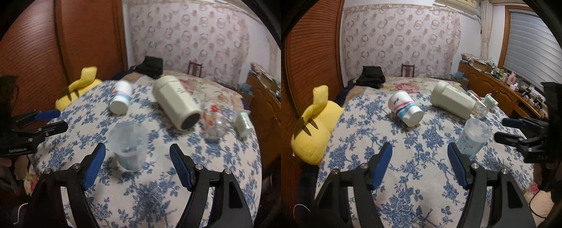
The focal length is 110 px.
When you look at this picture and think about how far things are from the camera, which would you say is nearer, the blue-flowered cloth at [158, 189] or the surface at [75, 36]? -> The blue-flowered cloth at [158, 189].
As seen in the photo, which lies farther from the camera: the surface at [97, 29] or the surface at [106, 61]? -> The surface at [106, 61].
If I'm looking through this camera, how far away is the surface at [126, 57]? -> 1579 millimetres.
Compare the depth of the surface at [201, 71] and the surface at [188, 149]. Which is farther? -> The surface at [201, 71].
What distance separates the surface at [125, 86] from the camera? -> 310 millimetres.
